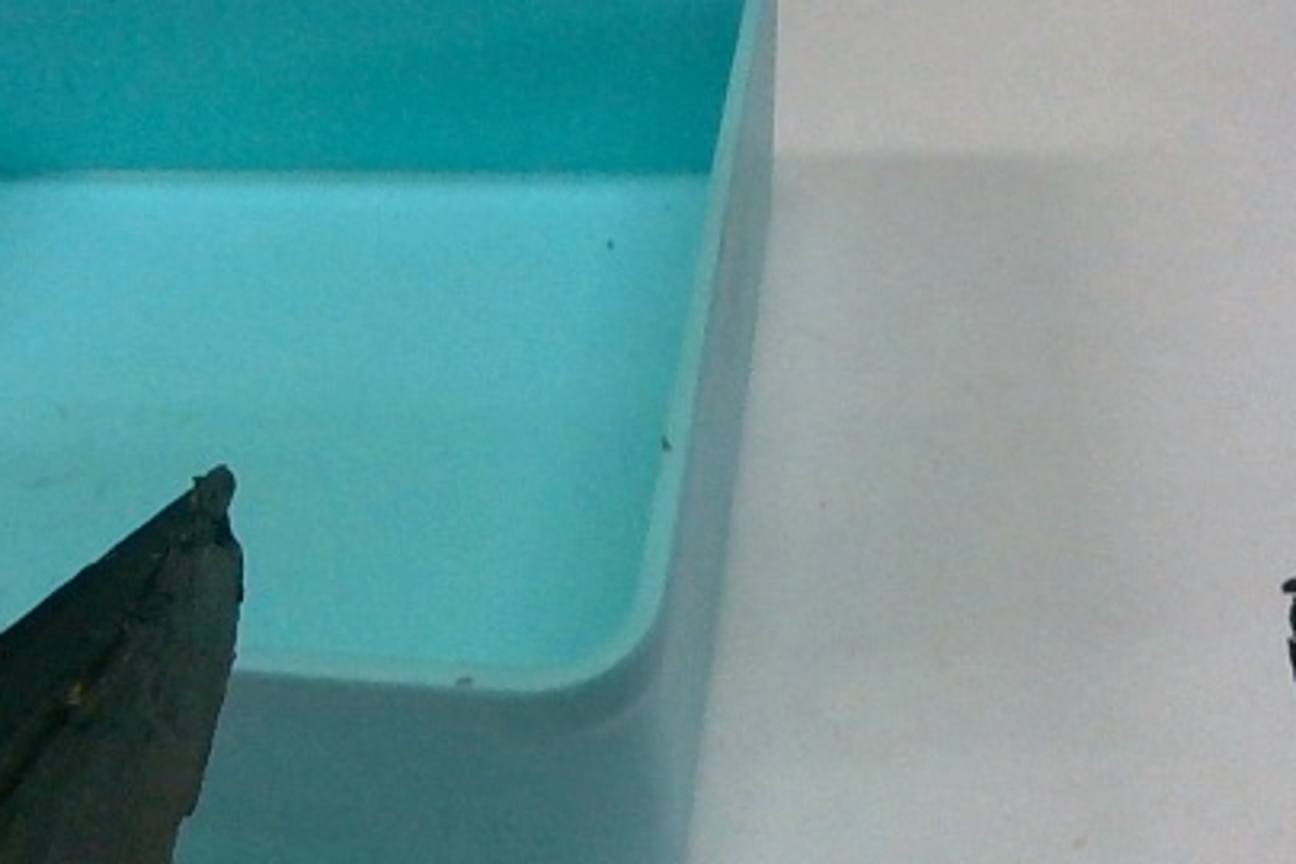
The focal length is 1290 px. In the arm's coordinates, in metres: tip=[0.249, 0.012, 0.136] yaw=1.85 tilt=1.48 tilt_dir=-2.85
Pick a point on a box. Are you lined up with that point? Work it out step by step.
Box: pixel (347, 180)
Spot straight below the gripper: below the picture
Error right in the picture ≈ -0.129 m
Error up in the picture ≈ 0.282 m
Picture right, in the arm's axes = (cos(yaw), sin(yaw)) = (cos(1.85), sin(1.85)) = (-0.276, 0.961)
Picture up, in the arm's axes = (-sin(yaw), cos(yaw)) = (-0.961, -0.276)
Move = error right × picture right + error up × picture up = -0.129 × (-0.276, 0.961) + 0.282 × (-0.961, -0.276) = (-0.235, -0.202) m
New position = tip + move = (0.249, 0.012) + (-0.235, -0.202) = (0.014, -0.190) m
Length of the move = √((-0.235)² + (-0.202)²) = 0.310 m
Lined up (within 0.02 m)? 0.310 ≥ 0.02, so no
